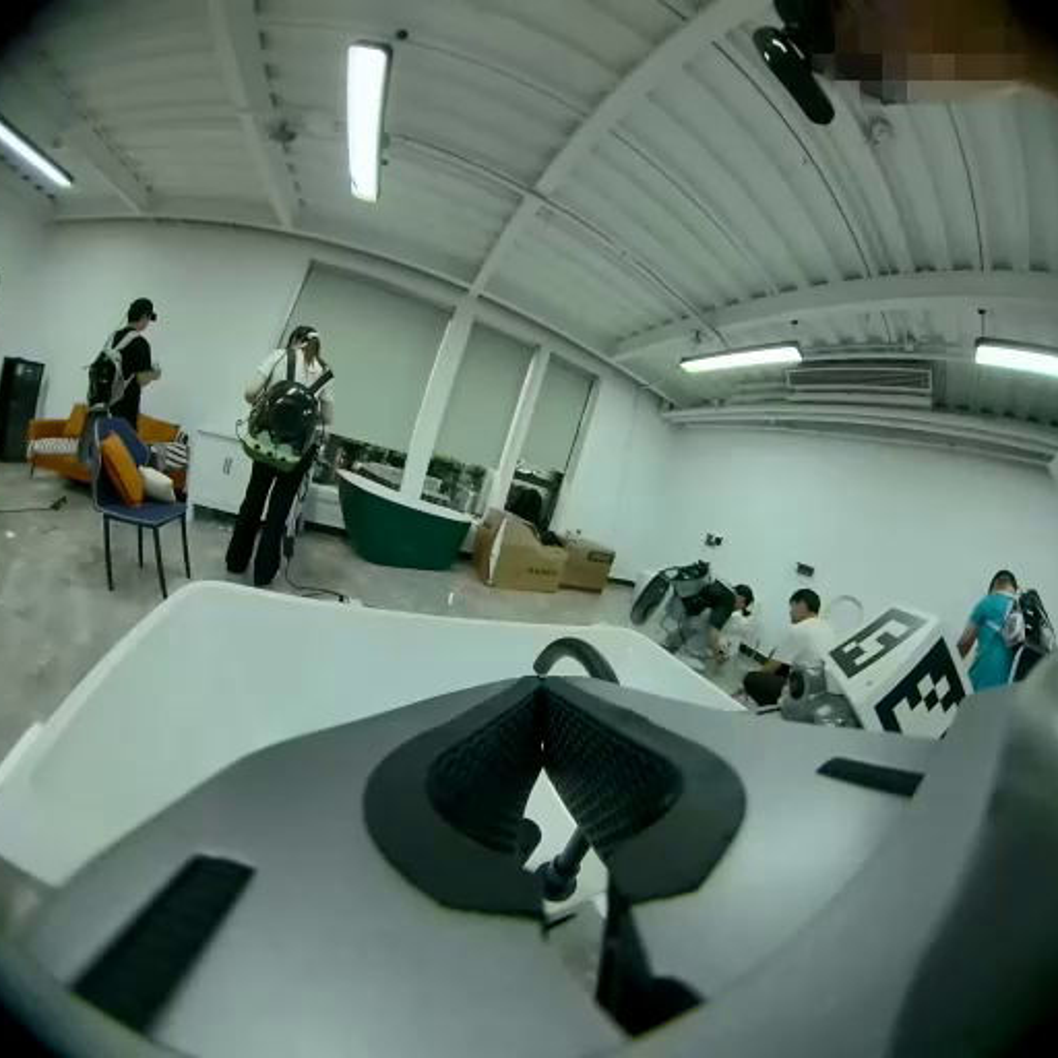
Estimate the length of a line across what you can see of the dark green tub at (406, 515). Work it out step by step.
Physical size ~ 106.3 cm
Edges: (339, 508), (459, 551)
Size in the image = sqrt((459 - 339)**2 + (551 - 508)**2) = 127 px
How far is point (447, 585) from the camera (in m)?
2.478
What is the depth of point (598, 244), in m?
1.768
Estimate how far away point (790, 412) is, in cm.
245.1
